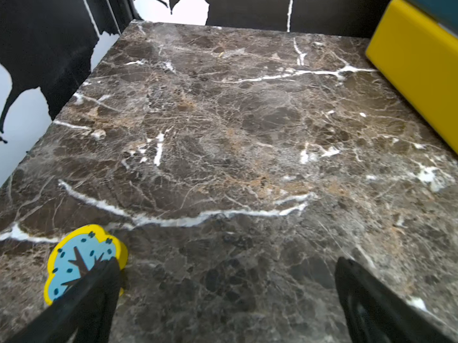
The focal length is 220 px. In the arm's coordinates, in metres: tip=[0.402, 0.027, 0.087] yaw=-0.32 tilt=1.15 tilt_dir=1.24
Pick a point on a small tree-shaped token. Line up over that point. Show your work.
Small tree-shaped token: at (82, 261)
Where the gripper would land: (229, 293)
Error right in the picture ≈ -0.101 m
Error up in the picture ≈ 0.016 m
Picture right, in the arm's axes = (cos(yaw), sin(yaw)) = (cos(-0.32), sin(-0.32)) = (0.949, -0.315)
Picture up, in the arm's axes = (-sin(yaw), cos(yaw)) = (0.315, 0.949)
Move = error right * picture right + error up * picture up = -0.101 * (0.949, -0.315) + 0.016 * (0.315, 0.949) = (-0.091, 0.047) m
Target = tip + move = (0.402, 0.027) + (-0.091, 0.047) = (0.311, 0.074) m
Length of the move = sqrt((-0.091)^2 + 0.047^2) = 0.102 m
Already lined up (within 0.02 m)? 0.102 >= 0.02, so no
